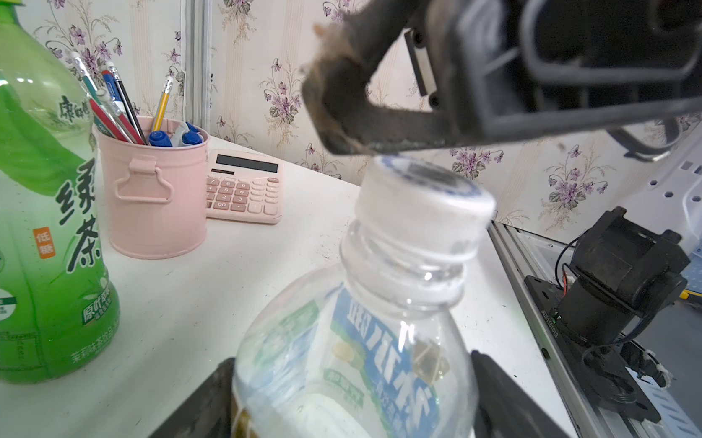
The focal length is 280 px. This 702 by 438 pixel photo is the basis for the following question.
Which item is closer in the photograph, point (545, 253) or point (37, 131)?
point (37, 131)

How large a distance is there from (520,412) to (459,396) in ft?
0.052

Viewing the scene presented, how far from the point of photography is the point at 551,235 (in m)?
0.649

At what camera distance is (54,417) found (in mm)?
175

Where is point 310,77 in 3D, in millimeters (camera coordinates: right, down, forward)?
(-9, -29, 62)

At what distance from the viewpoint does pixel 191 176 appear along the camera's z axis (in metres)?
0.286

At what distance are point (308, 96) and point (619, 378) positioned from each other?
1.420 feet

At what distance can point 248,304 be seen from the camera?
0.279 meters

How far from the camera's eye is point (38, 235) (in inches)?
5.97

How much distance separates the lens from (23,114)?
127mm

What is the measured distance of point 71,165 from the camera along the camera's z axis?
0.493 ft

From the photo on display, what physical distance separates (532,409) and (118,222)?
13.56 inches

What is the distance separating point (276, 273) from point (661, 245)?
0.408 m

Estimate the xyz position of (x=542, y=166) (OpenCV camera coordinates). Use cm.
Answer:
(41.8, -10.9, 59.9)

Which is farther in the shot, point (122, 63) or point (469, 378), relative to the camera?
point (122, 63)

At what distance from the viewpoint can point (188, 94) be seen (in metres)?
0.665

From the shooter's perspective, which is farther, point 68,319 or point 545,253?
point 545,253
